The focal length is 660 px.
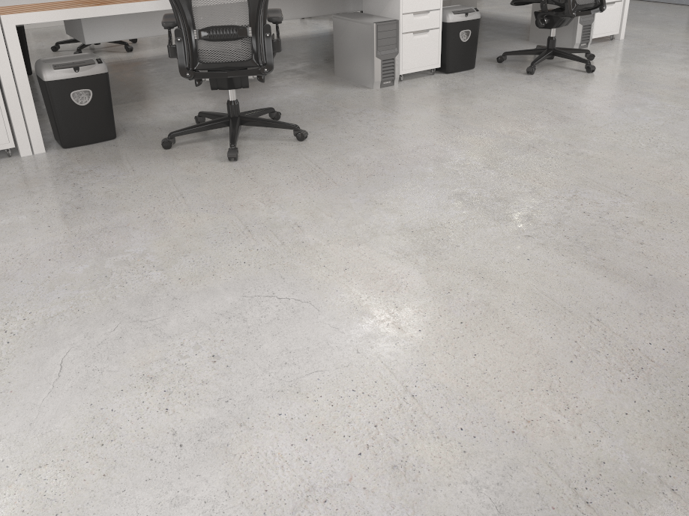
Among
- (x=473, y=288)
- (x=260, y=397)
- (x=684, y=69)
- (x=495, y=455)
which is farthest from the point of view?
(x=684, y=69)

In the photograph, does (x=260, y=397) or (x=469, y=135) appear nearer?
(x=260, y=397)

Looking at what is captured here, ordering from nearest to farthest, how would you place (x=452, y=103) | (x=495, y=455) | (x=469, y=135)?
(x=495, y=455) → (x=469, y=135) → (x=452, y=103)

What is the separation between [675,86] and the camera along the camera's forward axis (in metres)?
4.49

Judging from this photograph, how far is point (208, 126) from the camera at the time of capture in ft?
12.0

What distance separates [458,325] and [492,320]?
11cm

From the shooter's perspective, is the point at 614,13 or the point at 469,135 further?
the point at 614,13

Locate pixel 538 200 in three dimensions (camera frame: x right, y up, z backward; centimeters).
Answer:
(85, 25, -288)

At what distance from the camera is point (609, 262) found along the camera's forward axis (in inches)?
93.9

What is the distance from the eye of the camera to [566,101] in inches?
167

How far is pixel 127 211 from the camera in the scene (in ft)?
9.53

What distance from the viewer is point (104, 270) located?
2450mm

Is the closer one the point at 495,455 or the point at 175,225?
the point at 495,455

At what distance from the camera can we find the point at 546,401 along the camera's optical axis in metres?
1.76

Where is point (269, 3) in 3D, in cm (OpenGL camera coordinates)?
(-57, 192, -492)

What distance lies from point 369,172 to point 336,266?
3.08 feet

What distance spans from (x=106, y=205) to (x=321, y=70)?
2.72 meters

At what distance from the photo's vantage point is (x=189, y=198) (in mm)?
3011

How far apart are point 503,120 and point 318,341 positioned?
2.40 meters

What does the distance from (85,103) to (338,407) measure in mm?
2619

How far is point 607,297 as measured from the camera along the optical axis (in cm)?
218

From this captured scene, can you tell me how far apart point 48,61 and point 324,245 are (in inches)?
81.3

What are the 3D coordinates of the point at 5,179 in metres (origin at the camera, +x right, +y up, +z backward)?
(-1.67, 0.39, -3.29)
